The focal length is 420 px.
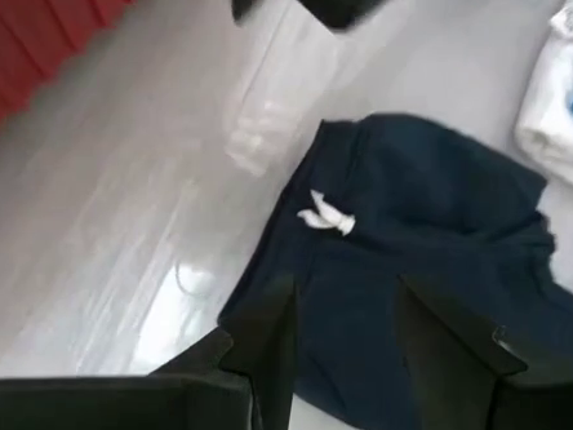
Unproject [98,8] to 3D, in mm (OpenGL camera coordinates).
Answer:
(-145, 159, -329)

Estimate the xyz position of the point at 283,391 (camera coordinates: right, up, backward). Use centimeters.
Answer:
(-0.1, -3.6, -8.3)

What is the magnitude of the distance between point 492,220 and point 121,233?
1.005 ft

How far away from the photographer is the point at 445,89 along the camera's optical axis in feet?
1.36

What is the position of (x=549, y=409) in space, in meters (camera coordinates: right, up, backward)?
(0.030, -0.022, -0.046)

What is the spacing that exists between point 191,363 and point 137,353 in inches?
10.99

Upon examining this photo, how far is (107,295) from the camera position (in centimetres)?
32.1

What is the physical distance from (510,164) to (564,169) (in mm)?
73

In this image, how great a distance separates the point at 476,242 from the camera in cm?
34.0

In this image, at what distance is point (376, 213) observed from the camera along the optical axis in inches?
13.56

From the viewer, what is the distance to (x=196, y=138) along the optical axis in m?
0.36

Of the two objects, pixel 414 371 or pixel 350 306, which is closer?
pixel 414 371

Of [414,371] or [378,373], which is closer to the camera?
[414,371]

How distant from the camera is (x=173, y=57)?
1.262ft

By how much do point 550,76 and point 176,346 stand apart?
417 mm

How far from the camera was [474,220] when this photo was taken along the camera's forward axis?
0.35m

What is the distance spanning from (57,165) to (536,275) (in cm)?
41.2

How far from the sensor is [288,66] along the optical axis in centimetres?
39.8

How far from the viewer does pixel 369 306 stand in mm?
330

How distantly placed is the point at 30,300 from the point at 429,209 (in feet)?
1.04

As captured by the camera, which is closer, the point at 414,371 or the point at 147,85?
the point at 414,371
